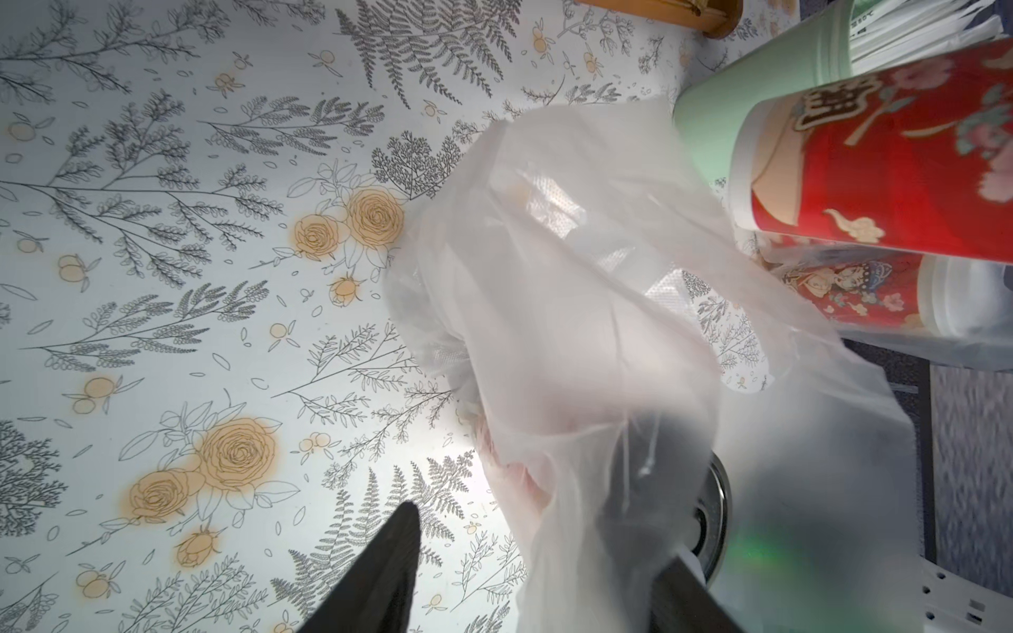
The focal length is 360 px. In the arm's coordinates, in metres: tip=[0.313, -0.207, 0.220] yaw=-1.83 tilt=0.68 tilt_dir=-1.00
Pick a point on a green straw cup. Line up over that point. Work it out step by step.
Green straw cup: pixel (803, 60)
Going straight down, the gripper lands at: (386, 389)
Offset right in the image ≈ 0.305 m
Offset up in the image ≈ 0.249 m
Image right, in the arm's axes = (cos(yaw), sin(yaw)) = (cos(-1.83), sin(-1.83)) = (-0.256, -0.967)
Image up, in the arm's axes = (-sin(yaw), cos(yaw)) = (0.967, -0.256)
Move = offset right × image right + offset up × image up = 0.305 × (-0.256, -0.967) + 0.249 × (0.967, -0.256) = (0.163, -0.359) m
New position = tip + move = (0.313, -0.207) + (0.163, -0.359) = (0.476, -0.566) m
Length of the move = √(0.163² + (-0.359)²) = 0.394 m
Lined up to begin with (within 0.02 m)? 0.394 ≥ 0.02, so no
